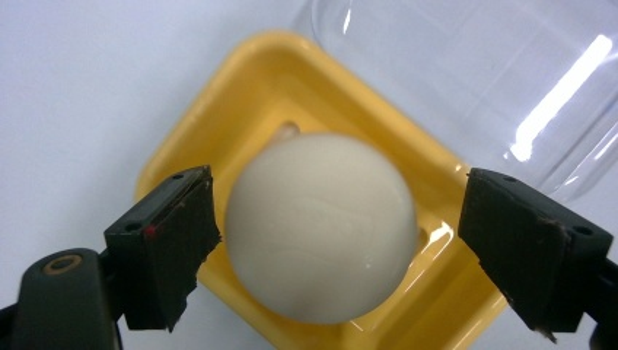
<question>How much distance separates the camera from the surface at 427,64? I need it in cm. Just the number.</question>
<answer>13.8</answer>
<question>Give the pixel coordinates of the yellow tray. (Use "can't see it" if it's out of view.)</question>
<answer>219,131</answer>
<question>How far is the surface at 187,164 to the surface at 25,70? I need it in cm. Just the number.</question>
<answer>11.2</answer>
